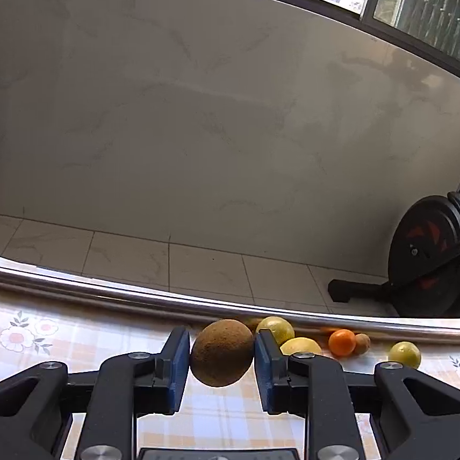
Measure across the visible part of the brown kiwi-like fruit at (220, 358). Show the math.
Actual size ≈ 2.6 cm
Edge pixels: (211, 386), (233, 320)
Size in the image = sqrt((233 - 211)^2 + (386 - 320)^2) = 70 px
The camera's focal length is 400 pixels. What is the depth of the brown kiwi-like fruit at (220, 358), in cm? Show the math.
Depth = focal length * actual size / size in the image = 400 * 2.6 / 70 = 14.9 cm
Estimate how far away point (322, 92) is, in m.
1.339
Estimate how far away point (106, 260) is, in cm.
140.2
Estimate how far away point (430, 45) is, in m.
1.377
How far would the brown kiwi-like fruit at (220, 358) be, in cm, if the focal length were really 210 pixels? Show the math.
Depth = focal length * actual size / size in the image = 210 * 2.6 / 70 = 7.8 cm
